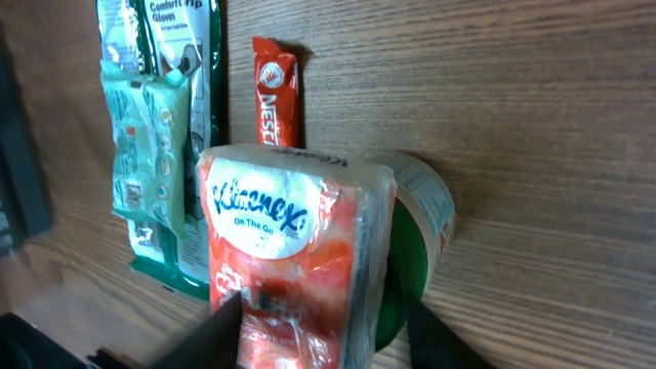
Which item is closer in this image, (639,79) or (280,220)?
(280,220)

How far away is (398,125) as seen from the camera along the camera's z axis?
0.17 metres

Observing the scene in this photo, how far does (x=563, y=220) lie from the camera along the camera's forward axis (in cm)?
14.6

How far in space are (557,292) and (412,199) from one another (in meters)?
0.09

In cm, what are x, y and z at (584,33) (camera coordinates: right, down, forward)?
(10.1, -5.8, 12.8)

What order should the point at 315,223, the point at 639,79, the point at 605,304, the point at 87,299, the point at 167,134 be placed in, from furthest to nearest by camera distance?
the point at 87,299 → the point at 167,134 → the point at 605,304 → the point at 639,79 → the point at 315,223

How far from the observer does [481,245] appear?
0.17m

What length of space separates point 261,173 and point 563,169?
0.13 meters

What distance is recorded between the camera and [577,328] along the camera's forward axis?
0.503ft

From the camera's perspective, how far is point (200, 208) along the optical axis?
0.25 meters

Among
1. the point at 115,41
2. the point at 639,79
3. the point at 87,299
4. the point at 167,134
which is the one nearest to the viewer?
the point at 639,79

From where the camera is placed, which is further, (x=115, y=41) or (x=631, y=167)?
(x=115, y=41)

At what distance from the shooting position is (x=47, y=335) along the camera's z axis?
2.012 feet

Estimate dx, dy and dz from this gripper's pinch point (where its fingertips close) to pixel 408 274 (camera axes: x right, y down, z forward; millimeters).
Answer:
(27, -6, 11)

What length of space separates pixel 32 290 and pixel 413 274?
2.480 feet

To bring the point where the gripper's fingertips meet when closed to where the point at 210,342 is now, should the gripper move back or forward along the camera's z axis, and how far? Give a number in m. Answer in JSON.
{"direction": "back", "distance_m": 0.029}

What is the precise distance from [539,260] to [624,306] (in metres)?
0.04

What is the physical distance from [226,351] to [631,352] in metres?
0.18

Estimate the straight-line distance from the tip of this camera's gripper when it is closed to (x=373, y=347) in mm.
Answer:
22

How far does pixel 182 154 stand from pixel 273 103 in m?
0.09

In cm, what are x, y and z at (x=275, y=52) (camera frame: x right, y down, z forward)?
(-2.9, -7.6, 19.2)

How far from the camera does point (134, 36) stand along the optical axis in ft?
0.83

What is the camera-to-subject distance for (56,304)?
1.776 feet

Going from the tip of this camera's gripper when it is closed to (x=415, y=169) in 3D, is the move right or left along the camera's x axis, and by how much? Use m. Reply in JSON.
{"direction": "right", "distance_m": 0.042}

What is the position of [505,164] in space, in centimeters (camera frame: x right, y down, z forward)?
(8.4, -0.9, 15.3)

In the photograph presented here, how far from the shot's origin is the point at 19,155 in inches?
16.99

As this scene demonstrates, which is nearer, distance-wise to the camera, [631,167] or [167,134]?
[631,167]
